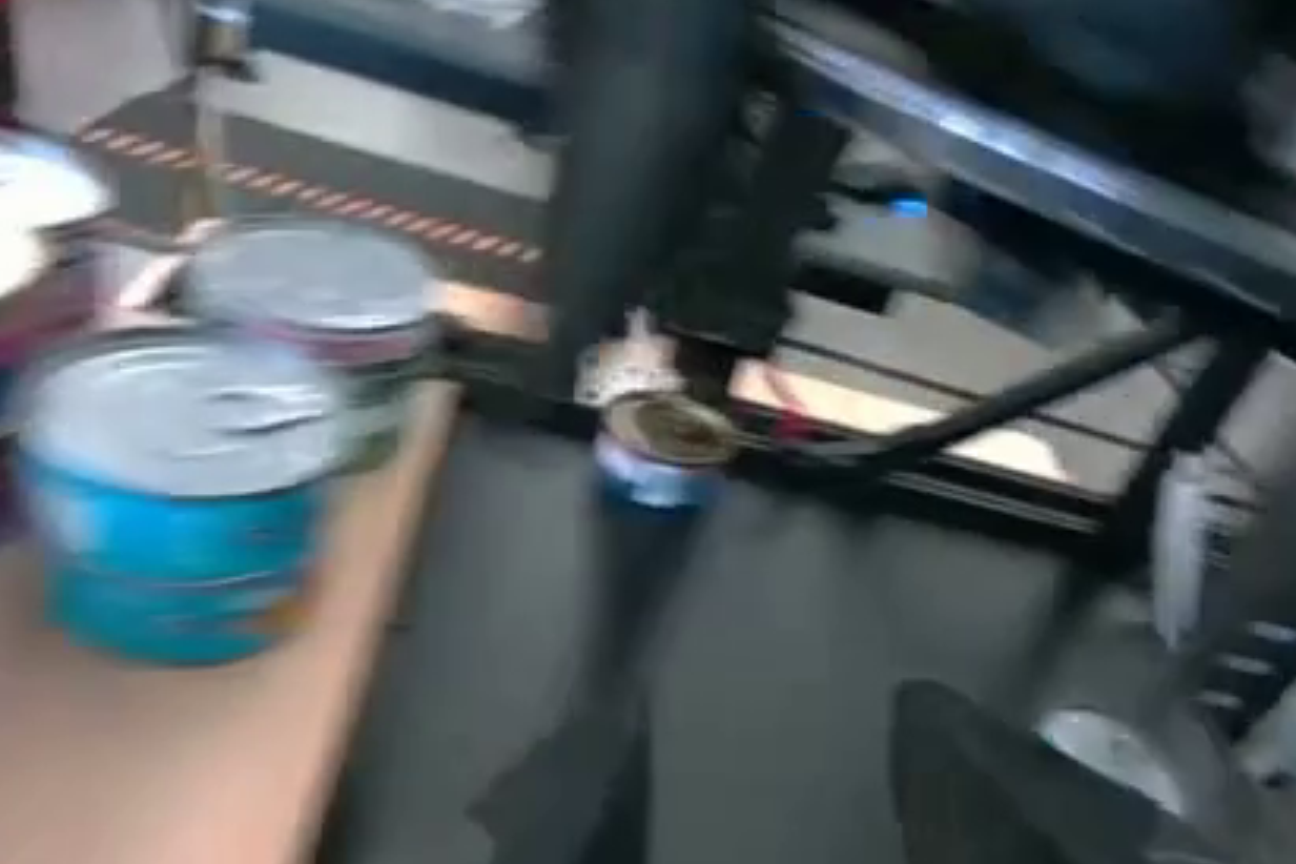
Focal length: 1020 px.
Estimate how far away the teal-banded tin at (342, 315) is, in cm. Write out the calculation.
Physical size ≈ 8.5 cm
Edges: (249, 221), (412, 387)
Size in the image = √((412 - 249)² + (387 - 221)²) = 233 px
Depth = focal length · physical size / size in the image = 1020 · 8.5 / 233 = 37.2 cm
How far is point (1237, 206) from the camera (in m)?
0.146
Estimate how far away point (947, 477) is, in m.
0.843
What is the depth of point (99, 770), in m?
0.265
